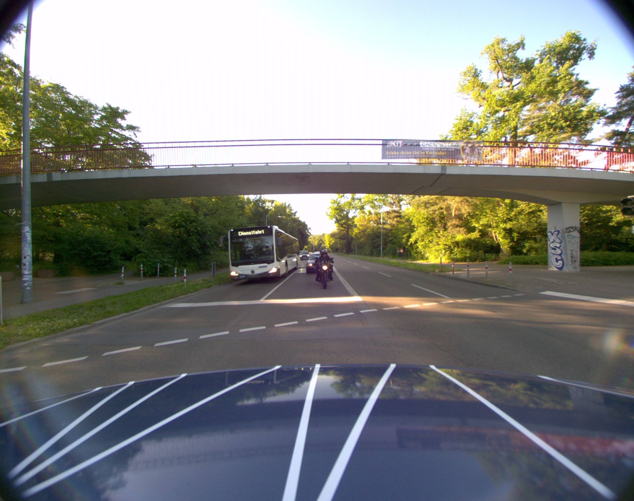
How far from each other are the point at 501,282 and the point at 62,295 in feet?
63.7

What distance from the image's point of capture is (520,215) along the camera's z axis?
22.3m

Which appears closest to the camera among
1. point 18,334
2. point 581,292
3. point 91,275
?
point 18,334

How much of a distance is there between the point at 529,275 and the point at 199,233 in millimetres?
21866

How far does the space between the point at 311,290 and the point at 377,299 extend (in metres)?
2.94

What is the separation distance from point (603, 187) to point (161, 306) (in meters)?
20.9

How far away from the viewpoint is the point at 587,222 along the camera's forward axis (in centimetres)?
1918

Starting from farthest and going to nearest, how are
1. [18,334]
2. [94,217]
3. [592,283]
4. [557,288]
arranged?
1. [94,217]
2. [592,283]
3. [557,288]
4. [18,334]

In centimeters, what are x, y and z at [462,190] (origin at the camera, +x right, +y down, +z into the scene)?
(807, -345, 1241)

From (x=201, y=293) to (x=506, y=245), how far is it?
25.8 metres

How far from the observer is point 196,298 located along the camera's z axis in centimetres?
887

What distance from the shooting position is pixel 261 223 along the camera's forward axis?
161 feet

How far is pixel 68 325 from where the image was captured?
550cm

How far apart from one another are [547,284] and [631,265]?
12257mm

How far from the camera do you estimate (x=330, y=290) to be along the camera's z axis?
9336 mm

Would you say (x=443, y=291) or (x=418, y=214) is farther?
(x=418, y=214)

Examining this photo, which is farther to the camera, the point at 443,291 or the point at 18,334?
the point at 443,291

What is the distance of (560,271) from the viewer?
42.0 feet

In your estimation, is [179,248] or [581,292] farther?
[179,248]

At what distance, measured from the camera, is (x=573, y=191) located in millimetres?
11946

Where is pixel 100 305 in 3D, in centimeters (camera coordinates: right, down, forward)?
(-748, 179, 764)

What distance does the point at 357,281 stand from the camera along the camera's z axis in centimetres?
1175

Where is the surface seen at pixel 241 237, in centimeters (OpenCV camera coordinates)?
(-392, -80, 1138)
